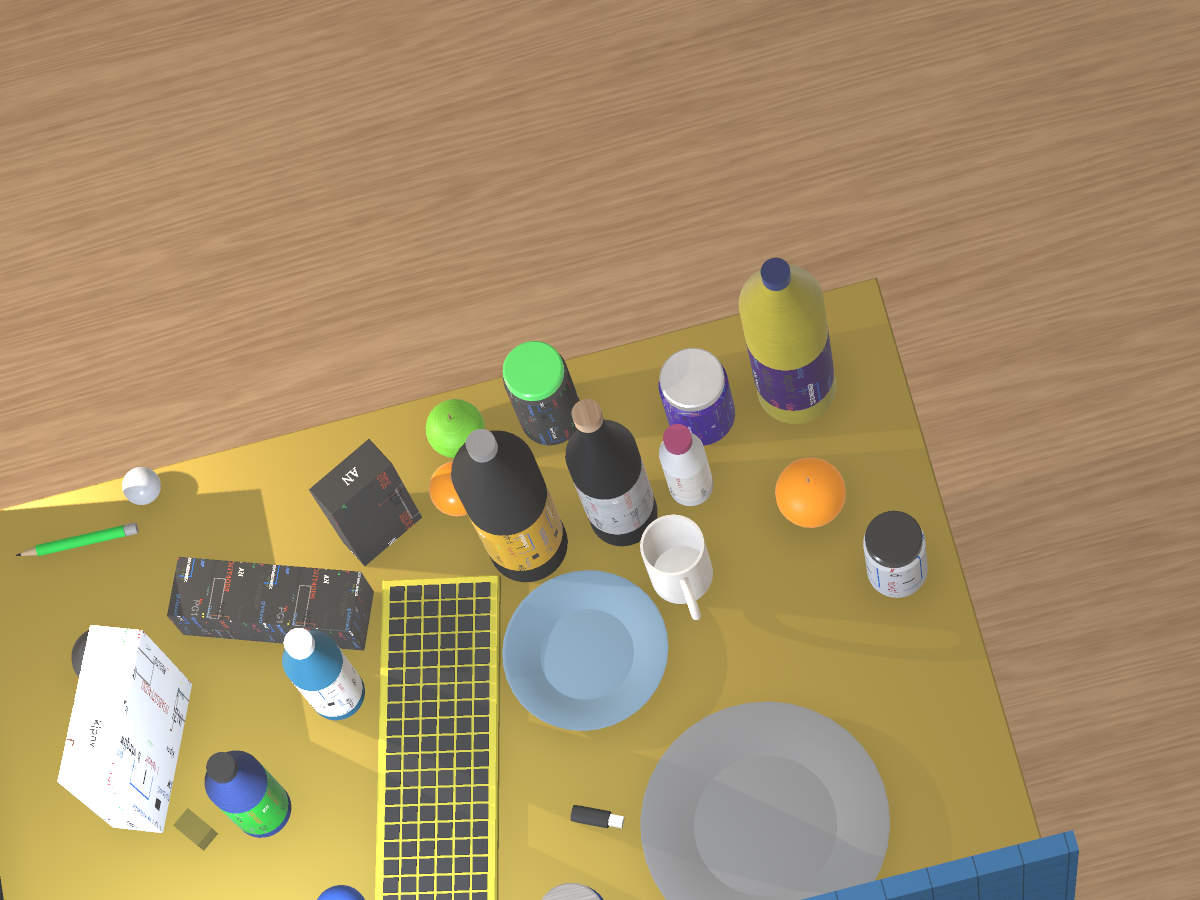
By my estimate, the plate near x=764, y=808 is 10.0ft from the camera.
By my estimate, the bottle near x=685, y=466 is 10.1ft from the camera.
By my estimate, the block near x=195, y=829 is 10.2ft from the camera.
